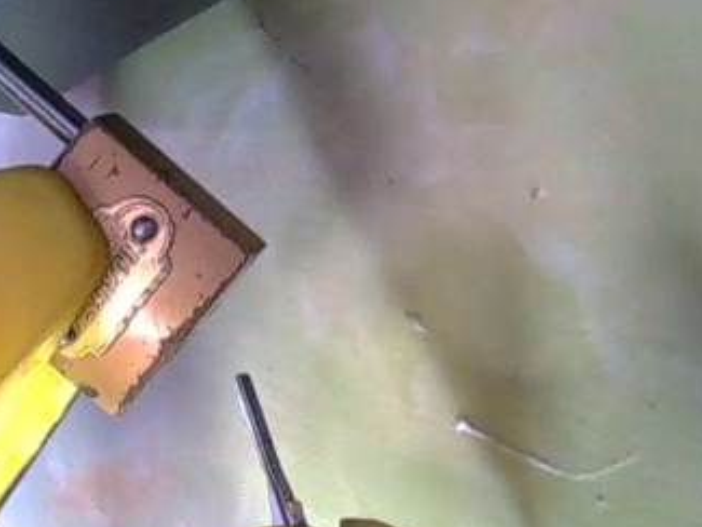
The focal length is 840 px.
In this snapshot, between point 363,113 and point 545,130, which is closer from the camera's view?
point 545,130

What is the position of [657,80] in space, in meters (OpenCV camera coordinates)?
(0.031, -0.018, 0.086)

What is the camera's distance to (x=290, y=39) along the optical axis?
14.1cm

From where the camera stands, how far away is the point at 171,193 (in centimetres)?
9.9

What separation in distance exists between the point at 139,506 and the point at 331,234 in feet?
0.31

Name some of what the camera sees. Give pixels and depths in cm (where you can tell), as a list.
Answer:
- key (271, 458)
- padlock (165, 264): 10.0 cm

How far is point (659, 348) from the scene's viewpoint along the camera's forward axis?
86 mm

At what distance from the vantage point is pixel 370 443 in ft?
0.40

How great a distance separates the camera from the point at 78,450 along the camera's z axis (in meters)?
0.22

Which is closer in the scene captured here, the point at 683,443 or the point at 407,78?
the point at 683,443

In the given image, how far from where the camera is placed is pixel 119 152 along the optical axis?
98 mm

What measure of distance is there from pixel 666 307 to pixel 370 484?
0.179 ft

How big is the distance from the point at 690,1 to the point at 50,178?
0.237 feet

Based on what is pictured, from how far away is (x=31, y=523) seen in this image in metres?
0.26

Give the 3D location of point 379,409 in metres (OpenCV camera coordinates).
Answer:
(0.004, 0.021, 0.121)

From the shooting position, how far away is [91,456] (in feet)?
0.71

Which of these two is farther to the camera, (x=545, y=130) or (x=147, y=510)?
(x=147, y=510)
